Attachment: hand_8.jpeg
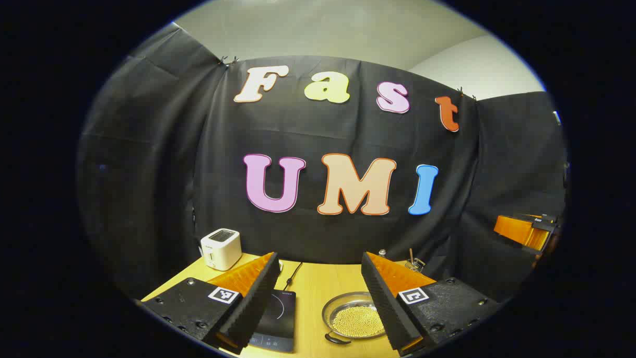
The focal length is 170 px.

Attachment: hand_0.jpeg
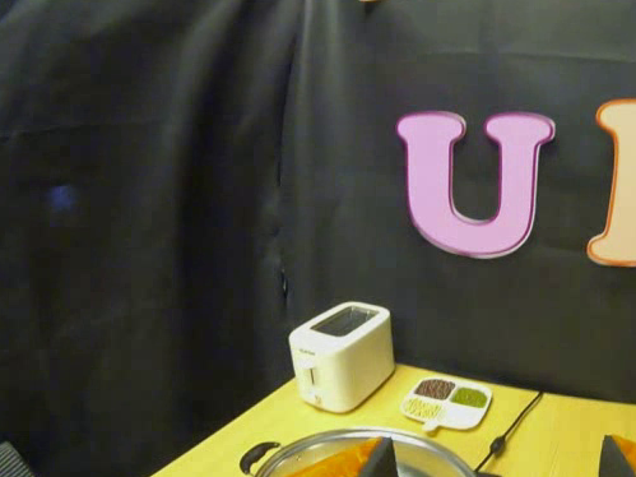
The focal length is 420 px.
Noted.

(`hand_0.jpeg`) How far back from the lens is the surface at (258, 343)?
approx. 40.9 inches
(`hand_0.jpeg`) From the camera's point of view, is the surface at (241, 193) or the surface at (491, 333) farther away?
the surface at (241, 193)
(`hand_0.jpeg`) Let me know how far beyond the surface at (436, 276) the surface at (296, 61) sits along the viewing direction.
approx. 6.2 inches
